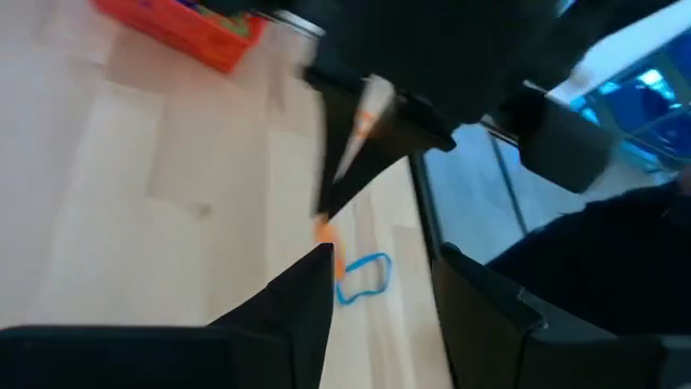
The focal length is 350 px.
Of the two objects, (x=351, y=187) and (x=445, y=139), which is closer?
(x=445, y=139)

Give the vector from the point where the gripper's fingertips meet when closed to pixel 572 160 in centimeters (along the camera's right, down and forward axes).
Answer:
(8.4, -3.5, 3.6)

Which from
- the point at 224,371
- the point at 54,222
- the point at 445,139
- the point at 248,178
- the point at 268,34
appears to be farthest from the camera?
the point at 268,34

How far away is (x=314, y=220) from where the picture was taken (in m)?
0.33

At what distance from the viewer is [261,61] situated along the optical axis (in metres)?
0.39

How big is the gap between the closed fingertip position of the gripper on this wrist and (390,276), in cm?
25.2

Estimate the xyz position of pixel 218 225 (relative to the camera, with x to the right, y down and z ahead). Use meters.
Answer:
(-0.105, 0.022, 0.283)

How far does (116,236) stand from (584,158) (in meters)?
0.28

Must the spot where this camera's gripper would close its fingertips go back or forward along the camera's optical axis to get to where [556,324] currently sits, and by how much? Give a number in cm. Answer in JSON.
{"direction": "back", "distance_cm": 5.0}

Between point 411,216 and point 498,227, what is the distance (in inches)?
64.40

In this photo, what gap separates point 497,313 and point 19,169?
0.978 ft

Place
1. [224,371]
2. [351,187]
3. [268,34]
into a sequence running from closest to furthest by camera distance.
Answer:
[224,371] → [351,187] → [268,34]

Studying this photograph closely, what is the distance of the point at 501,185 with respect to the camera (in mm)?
2077

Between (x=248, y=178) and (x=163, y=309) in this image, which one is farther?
(x=248, y=178)

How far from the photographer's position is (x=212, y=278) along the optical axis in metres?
0.26

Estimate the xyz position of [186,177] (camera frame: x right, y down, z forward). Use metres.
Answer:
(-0.133, -0.016, 0.286)

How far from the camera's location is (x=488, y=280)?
0.08m

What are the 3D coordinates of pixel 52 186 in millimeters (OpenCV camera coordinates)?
(-201, -8, 235)

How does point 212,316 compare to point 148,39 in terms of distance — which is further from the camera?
point 148,39

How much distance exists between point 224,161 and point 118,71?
0.12 metres

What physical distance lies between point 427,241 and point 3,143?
372 mm

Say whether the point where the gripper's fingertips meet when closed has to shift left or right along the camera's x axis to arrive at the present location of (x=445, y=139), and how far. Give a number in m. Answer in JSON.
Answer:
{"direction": "right", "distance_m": 0.034}

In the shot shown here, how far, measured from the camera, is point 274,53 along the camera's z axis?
1.329 ft

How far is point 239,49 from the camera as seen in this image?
0.32 meters

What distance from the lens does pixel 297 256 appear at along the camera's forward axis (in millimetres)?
308

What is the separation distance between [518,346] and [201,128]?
313mm

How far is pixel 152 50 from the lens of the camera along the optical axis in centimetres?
32.1
